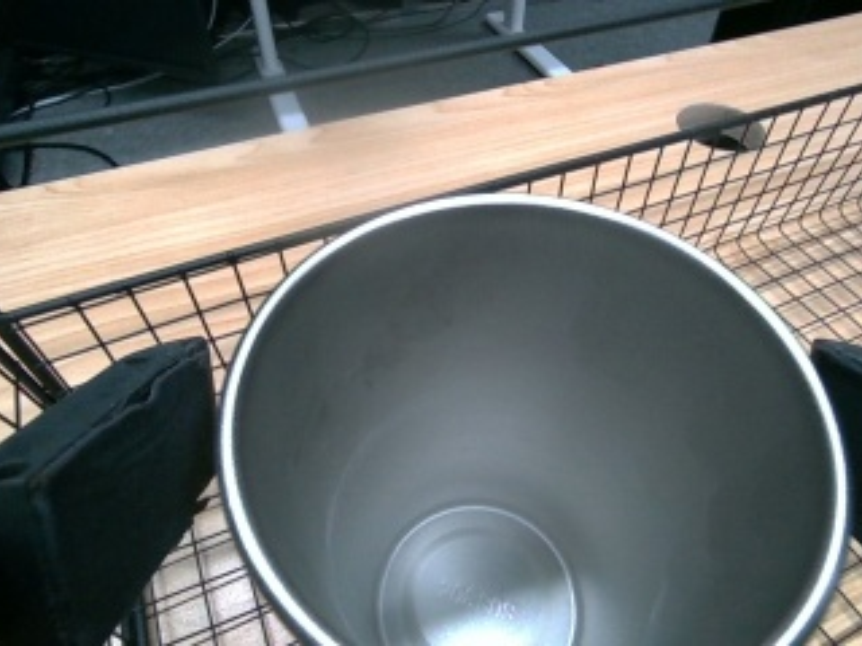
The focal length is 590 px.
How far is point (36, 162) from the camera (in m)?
1.31
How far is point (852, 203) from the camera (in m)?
0.29
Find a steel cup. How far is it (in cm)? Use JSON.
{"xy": [534, 415], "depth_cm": 14.1}
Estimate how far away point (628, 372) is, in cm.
11.8
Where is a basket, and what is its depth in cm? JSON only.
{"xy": [817, 243], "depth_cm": 27.0}
